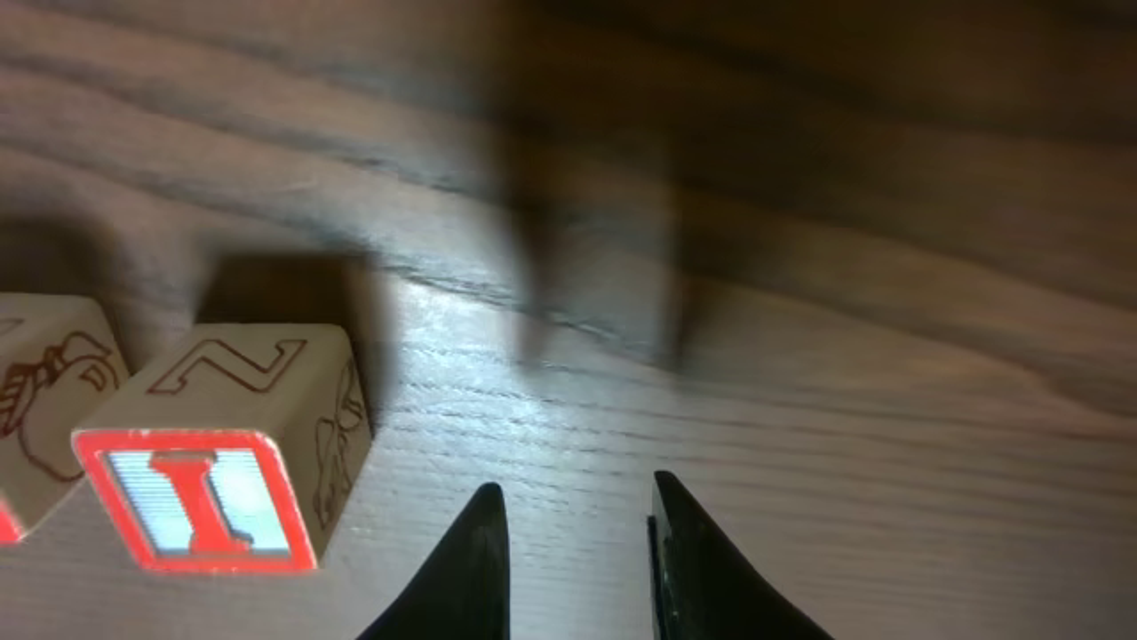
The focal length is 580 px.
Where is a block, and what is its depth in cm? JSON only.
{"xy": [222, 447], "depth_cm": 8.1}
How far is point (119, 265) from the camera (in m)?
0.100
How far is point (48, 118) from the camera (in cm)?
8.9
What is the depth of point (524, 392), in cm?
11.1
